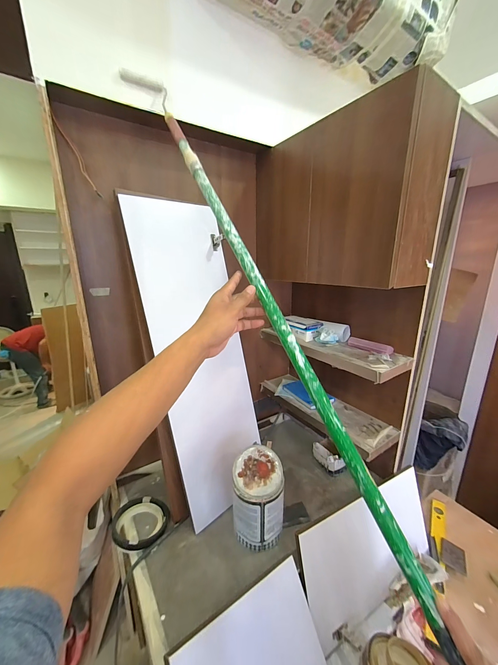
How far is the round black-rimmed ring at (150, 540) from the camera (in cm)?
86.8
